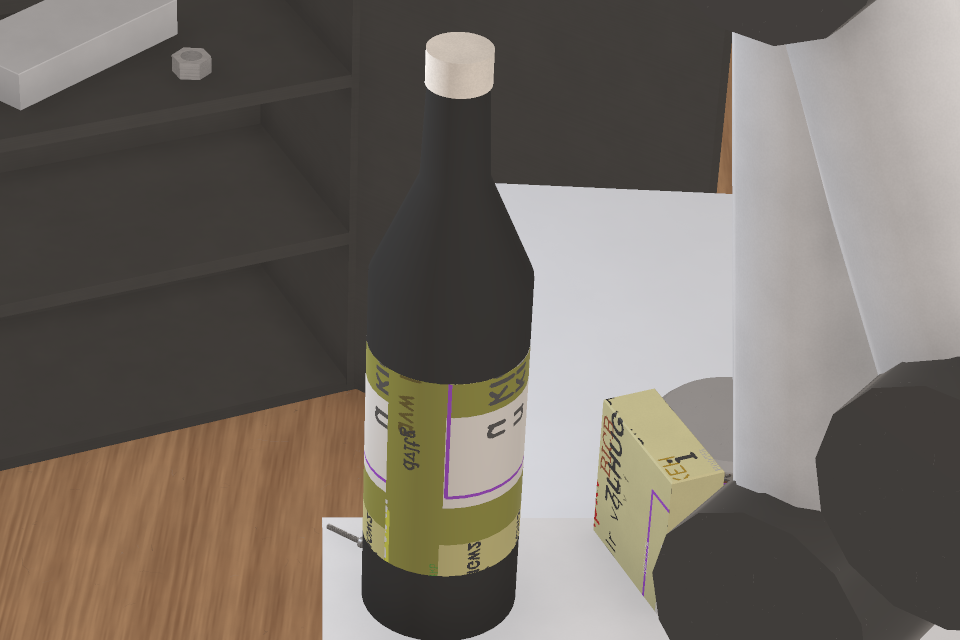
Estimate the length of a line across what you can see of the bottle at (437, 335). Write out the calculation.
Actual size ≈ 7.4 cm
Edge pixels: (367, 333), (530, 338)
Size in the image = √((530 − 367)² + (338 − 333)²) = 163 px
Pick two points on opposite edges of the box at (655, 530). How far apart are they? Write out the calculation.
Actual size ≈ 10.0 cm
Edge pixels: (650, 605), (666, 403)
Size in the image = √((666 − 650)² + (605 − 403)²) = 203 px
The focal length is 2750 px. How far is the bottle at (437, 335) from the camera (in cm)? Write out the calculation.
Depth = focal length × actual size ÷ size in the image = 2750 × 7.4 ÷ 163 = 124.8 cm
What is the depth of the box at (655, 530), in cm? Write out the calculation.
Depth = focal length × actual size ÷ size in the image = 2750 × 10.0 ÷ 203 = 135.5 cm
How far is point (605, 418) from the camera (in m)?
1.359
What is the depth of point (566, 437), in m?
1.471
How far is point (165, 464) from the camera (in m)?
2.669
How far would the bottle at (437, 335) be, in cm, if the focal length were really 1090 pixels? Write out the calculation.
Depth = focal length × actual size ÷ size in the image = 1090 × 7.4 ÷ 163 = 49.5 cm
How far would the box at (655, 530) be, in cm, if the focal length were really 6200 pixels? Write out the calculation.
Depth = focal length × actual size ÷ size in the image = 6200 × 10.0 ÷ 203 = 305.4 cm
